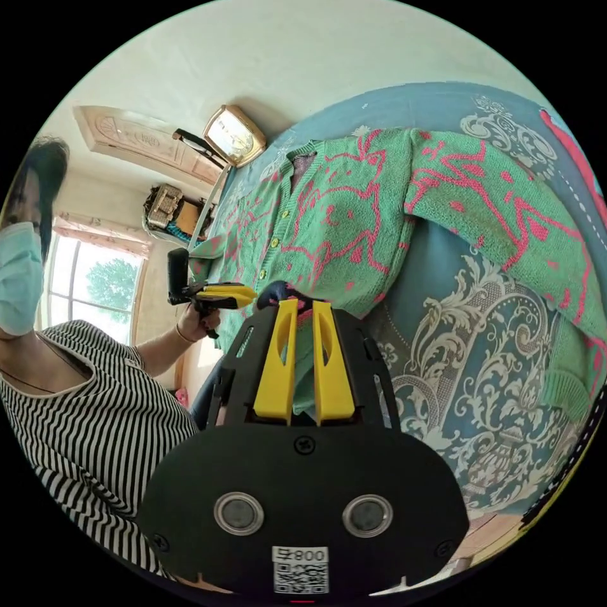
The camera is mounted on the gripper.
### Which is at a greater distance from the camera, the surface at (266, 409) or the surface at (196, 380)?
the surface at (196, 380)

### depth from camera for the surface at (423, 307)
21.3 cm

### Can you tell me which is farther away, the surface at (203, 367) or the surface at (278, 217)?
the surface at (203, 367)

